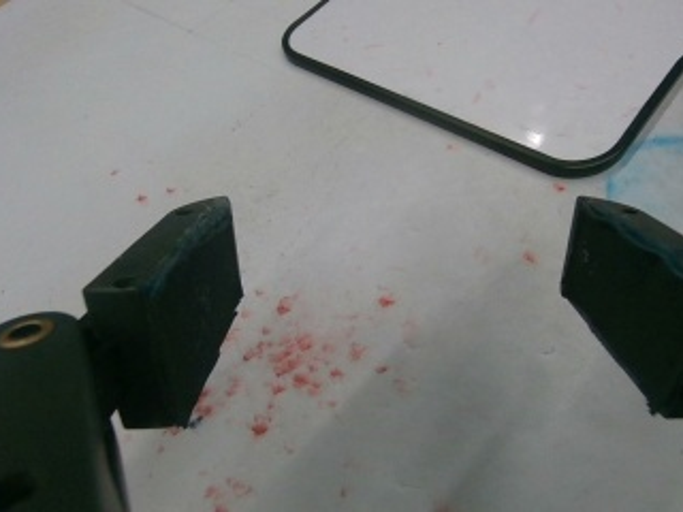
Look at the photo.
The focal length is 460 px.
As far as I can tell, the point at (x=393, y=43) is 20.1 centimeters from the camera.
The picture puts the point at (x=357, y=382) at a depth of 13.1 centimeters.
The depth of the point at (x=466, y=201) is 15.3 centimeters.
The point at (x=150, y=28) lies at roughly 26.1 centimeters from the camera.
